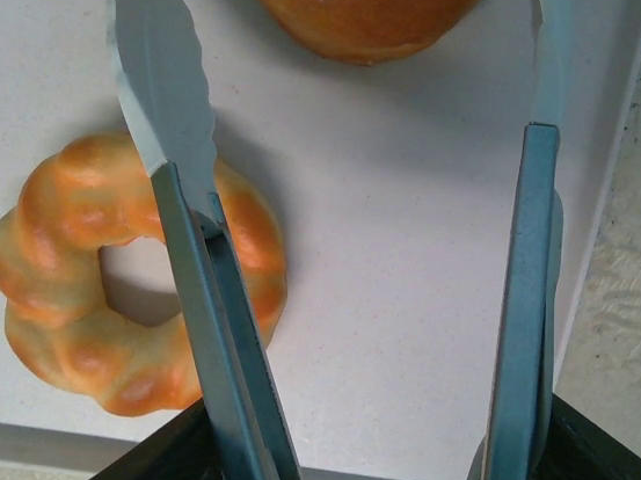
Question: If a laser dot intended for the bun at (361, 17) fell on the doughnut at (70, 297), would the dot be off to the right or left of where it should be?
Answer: left

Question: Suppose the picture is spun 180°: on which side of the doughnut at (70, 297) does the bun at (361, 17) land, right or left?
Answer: left

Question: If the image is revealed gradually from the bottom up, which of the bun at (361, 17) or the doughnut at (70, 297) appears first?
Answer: the doughnut

